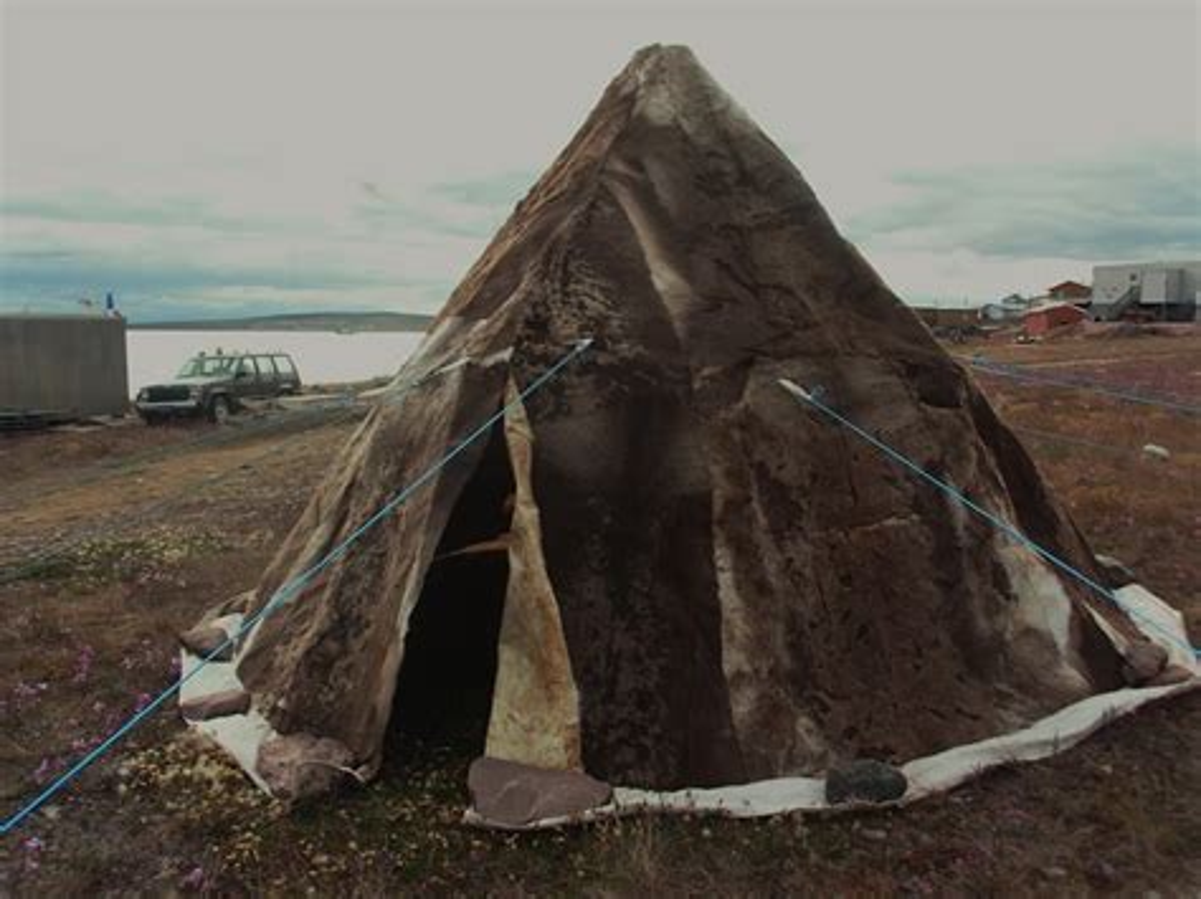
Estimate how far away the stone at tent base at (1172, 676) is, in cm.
715.0
